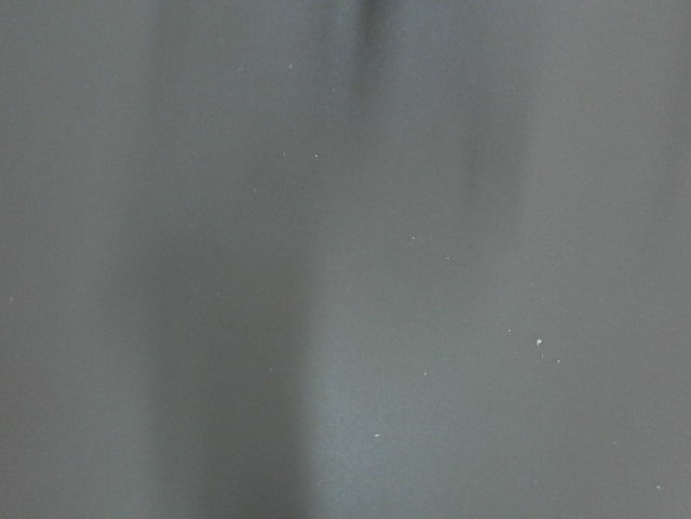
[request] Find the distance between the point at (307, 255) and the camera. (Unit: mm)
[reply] ~305 mm
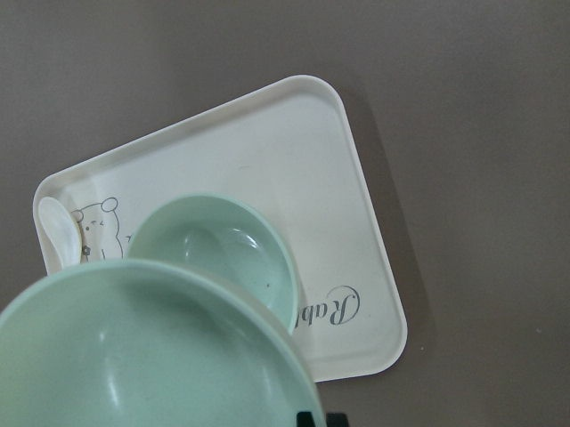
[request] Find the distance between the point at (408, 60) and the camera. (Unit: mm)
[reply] ~281 mm
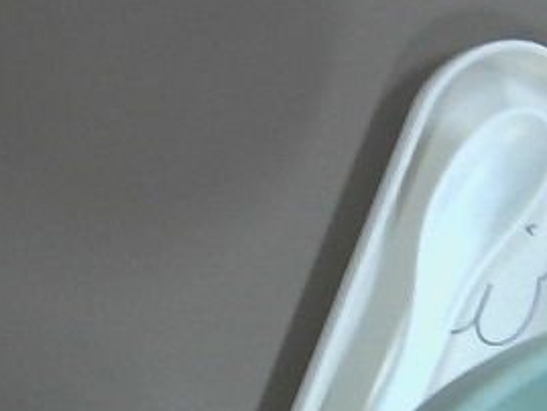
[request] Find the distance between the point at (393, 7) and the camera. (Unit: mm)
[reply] ~297 mm
